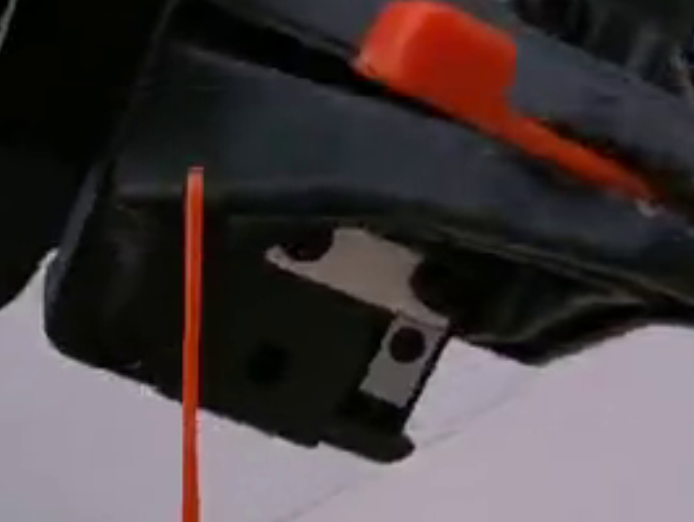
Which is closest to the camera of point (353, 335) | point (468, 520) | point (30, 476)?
point (353, 335)

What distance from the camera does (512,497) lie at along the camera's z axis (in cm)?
77.5

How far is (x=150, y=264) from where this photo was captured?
0.137 m

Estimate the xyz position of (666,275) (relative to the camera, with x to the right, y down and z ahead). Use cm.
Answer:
(2.2, 0.1, 7.6)

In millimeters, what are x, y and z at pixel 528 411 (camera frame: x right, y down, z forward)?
(148, 127, 880)

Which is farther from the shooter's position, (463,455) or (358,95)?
(463,455)

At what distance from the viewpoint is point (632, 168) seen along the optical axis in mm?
80

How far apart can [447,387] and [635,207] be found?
2.727ft

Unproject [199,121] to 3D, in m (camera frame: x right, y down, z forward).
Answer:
(-0.018, -0.017, 0.123)

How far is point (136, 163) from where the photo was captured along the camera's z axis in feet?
0.434

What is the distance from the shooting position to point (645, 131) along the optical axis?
0.259 feet

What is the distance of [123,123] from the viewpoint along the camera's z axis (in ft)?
0.466

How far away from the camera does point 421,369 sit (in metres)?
0.166

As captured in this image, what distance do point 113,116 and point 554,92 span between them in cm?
8.5

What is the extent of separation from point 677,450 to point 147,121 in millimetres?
681

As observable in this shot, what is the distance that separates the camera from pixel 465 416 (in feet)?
2.979

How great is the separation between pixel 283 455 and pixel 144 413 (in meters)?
0.125

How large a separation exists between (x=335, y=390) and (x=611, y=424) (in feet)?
2.261

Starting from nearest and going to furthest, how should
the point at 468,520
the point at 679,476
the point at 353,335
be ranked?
the point at 353,335
the point at 679,476
the point at 468,520

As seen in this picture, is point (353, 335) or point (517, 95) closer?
point (517, 95)

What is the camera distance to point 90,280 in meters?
0.138

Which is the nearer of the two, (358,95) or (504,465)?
(358,95)
